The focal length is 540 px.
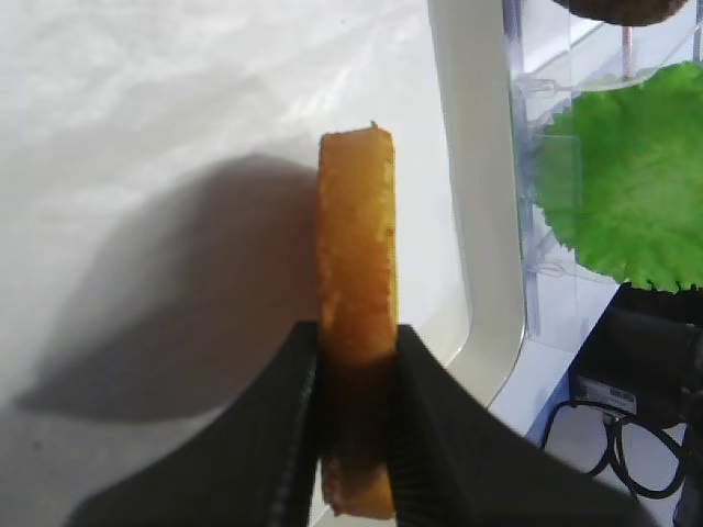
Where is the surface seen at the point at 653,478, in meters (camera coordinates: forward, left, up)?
(0.515, -0.286, -0.228)

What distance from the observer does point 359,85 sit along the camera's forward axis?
0.595 ft

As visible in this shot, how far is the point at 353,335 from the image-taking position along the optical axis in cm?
10.3

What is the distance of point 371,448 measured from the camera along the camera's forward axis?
108 millimetres

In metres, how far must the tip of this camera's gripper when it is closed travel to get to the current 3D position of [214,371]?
0.057

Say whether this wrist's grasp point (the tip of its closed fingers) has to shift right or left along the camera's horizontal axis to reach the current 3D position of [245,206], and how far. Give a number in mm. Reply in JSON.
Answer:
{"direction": "left", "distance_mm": 32}

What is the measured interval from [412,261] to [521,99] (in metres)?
0.109

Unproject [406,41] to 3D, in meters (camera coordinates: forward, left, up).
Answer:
(0.195, -0.020, 0.071)

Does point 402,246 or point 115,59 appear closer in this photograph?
point 115,59

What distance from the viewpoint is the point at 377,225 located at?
102 millimetres

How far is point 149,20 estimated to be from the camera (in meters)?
0.127

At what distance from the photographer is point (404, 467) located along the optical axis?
8.9 centimetres

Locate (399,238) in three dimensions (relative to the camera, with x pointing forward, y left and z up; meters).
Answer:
(0.215, -0.019, 0.000)

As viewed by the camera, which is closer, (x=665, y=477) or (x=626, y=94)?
(x=626, y=94)

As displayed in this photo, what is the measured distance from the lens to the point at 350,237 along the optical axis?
10.2 centimetres

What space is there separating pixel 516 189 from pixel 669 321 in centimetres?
33.7

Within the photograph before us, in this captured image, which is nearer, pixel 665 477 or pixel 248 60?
pixel 248 60

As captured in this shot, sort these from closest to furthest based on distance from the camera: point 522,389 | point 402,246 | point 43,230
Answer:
1. point 43,230
2. point 402,246
3. point 522,389

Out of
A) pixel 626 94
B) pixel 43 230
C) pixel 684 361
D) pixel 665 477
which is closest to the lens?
pixel 43 230

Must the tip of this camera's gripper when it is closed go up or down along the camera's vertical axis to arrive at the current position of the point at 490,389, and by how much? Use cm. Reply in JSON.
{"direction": "down", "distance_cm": 4.4}

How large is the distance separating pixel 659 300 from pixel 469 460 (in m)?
0.526

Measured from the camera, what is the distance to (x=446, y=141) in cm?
22.5

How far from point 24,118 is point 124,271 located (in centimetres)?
4.1

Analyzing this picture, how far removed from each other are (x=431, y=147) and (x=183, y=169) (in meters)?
0.110

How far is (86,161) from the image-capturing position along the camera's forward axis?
12.2 centimetres

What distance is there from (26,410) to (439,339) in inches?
6.92

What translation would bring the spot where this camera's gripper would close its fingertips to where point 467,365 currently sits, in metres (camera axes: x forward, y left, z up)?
(0.147, -0.056, -0.035)
